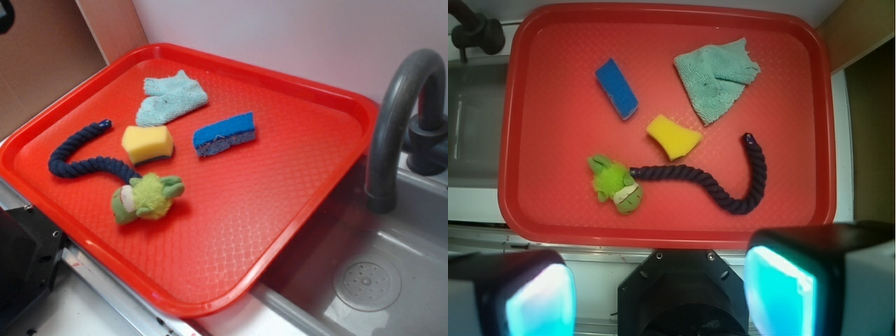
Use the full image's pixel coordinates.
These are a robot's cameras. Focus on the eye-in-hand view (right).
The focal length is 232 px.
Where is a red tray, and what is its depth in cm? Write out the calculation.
Pixel: (524, 140)
Opposite edges: (503, 120), (833, 132)
Size in the image = √((833 − 503)² + (132 − 120)²) = 330 px
Actual size ≈ 39.3 cm
Depth = focal length × actual size / size in the image = 232 × 39.3 / 330 = 27.6 cm
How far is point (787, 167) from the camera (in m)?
0.271
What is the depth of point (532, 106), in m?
0.274
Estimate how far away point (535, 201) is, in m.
0.264
